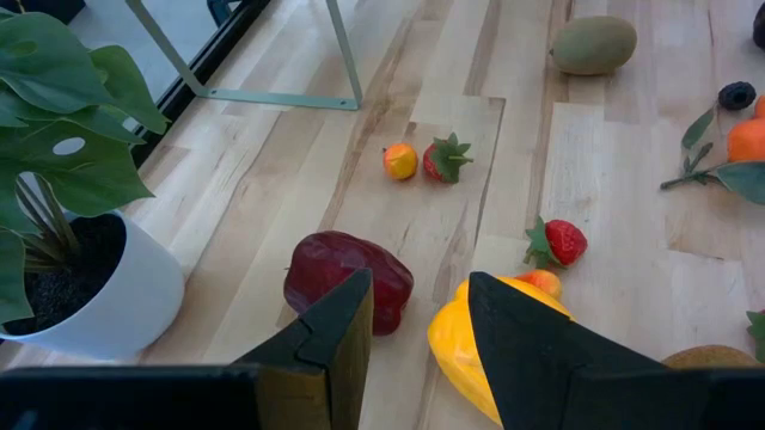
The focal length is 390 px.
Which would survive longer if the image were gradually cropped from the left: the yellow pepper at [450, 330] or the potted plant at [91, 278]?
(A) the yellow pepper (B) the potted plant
A
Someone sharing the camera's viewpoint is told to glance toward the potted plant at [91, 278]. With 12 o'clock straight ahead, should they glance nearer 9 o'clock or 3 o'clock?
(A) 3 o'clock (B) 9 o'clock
B
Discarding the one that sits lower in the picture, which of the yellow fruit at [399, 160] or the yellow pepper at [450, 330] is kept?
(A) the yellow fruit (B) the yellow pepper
A
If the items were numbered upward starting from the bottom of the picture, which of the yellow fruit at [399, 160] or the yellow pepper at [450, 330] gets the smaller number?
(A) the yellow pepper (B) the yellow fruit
A
